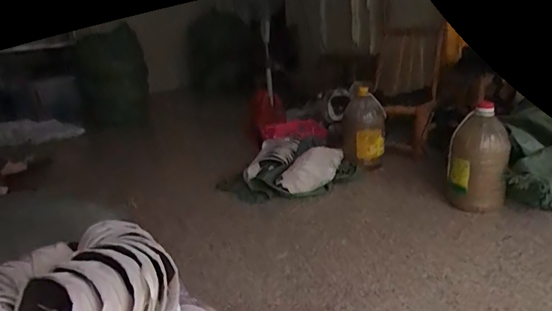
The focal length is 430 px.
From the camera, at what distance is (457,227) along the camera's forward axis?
147.7cm

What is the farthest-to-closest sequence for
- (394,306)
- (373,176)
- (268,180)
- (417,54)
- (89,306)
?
1. (417,54)
2. (373,176)
3. (268,180)
4. (394,306)
5. (89,306)

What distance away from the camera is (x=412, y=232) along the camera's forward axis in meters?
1.436

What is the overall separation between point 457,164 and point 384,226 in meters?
0.373

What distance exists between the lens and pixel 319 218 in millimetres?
1519

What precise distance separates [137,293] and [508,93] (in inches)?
81.43

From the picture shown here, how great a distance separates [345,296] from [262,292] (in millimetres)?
235

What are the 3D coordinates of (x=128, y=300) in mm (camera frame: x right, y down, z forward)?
(-171, 168, 502)

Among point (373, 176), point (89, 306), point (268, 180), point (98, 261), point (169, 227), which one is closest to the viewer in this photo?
point (89, 306)

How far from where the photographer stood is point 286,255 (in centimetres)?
131.5

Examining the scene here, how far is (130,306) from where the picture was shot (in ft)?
1.633

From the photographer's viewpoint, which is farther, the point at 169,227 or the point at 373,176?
the point at 373,176

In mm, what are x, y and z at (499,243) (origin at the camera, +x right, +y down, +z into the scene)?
(716, 283, 1388)

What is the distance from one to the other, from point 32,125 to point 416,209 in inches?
61.67

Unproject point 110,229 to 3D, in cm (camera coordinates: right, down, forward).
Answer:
(-26.3, 11.7, 68.7)

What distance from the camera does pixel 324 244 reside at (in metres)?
1.381

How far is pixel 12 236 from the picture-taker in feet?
3.617

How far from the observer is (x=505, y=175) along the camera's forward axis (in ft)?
5.053

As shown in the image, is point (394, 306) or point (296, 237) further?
point (296, 237)

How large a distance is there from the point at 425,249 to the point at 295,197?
52.0 centimetres

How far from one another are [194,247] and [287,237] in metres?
0.298

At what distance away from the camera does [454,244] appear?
4.523ft

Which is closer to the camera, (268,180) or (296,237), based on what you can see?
(296,237)
